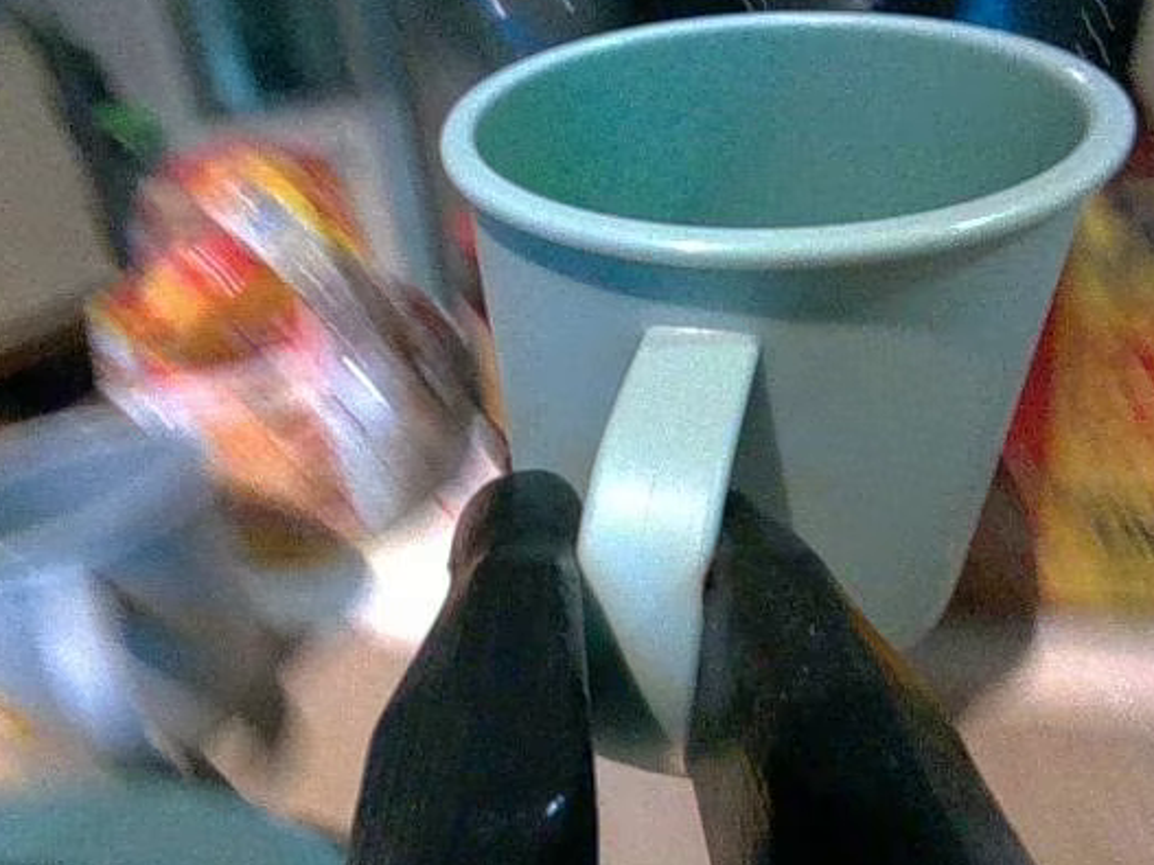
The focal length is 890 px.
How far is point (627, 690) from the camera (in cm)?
8.3
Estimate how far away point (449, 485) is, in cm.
35.6
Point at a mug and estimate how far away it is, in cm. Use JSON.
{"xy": [789, 338], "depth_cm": 9.1}
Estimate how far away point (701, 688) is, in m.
0.08
